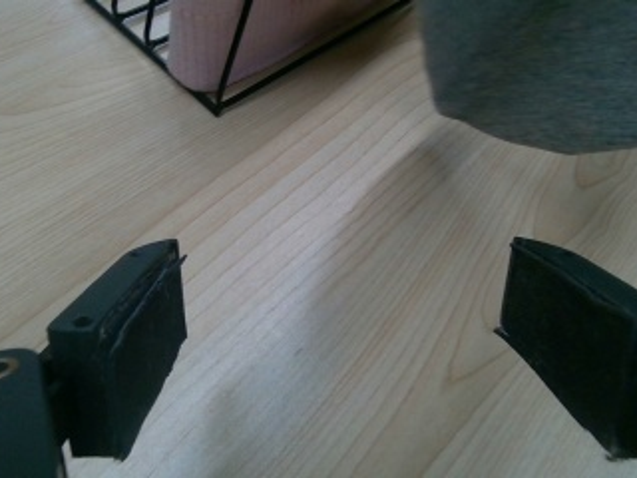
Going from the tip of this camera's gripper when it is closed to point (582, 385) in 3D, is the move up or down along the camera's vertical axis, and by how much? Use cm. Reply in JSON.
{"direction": "down", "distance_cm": 1.8}

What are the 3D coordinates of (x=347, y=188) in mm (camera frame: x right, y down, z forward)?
(13, -24, 202)

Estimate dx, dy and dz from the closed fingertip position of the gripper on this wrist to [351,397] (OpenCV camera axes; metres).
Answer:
(0.007, 0.050, 0.042)

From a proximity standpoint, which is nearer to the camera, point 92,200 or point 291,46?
point 92,200

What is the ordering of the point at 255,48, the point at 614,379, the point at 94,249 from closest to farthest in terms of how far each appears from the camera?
the point at 614,379
the point at 94,249
the point at 255,48

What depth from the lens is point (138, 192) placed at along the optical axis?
18.8 cm

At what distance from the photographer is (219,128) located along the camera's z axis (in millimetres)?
212

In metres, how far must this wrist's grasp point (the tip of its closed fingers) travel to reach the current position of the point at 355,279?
0.068

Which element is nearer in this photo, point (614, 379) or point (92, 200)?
point (614, 379)

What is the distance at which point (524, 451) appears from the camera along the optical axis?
15.3 centimetres

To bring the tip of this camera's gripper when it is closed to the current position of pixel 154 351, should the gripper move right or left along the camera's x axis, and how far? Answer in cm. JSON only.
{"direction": "left", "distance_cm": 3.5}

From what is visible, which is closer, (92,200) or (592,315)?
(592,315)

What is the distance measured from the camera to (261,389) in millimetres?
153

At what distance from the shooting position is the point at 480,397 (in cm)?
16.1

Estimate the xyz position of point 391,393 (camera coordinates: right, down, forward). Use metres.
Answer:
(0.026, 0.056, 0.158)

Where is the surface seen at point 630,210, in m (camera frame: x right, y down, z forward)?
(0.151, -0.014, 0.216)

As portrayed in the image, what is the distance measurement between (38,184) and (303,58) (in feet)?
0.496

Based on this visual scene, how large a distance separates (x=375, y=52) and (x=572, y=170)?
12.5cm

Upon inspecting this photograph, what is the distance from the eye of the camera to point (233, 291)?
0.557ft

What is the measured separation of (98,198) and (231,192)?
5.8cm

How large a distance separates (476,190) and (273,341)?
0.122 m

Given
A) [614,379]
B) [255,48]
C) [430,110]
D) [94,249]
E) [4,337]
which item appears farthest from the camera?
[430,110]

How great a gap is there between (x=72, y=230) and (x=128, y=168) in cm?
3.8

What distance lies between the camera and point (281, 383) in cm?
15.5

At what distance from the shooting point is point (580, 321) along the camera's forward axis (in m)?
0.075

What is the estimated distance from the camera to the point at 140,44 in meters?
0.233

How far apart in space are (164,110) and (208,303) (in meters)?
0.108
